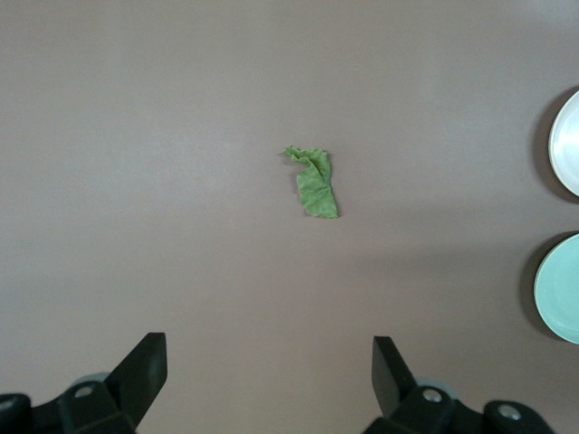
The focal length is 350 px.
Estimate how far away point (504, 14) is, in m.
0.554
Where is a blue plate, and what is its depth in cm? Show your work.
Pixel: (557, 275)
Opposite edges: (556, 246), (556, 334)
Apparent size = 334 − 246 = 88 px
Actual size ≈ 15.2 cm
Depth = focal length × actual size ÷ apparent size = 350 × 15.2 ÷ 88 = 60.5 cm
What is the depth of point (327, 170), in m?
0.584
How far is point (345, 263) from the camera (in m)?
0.608
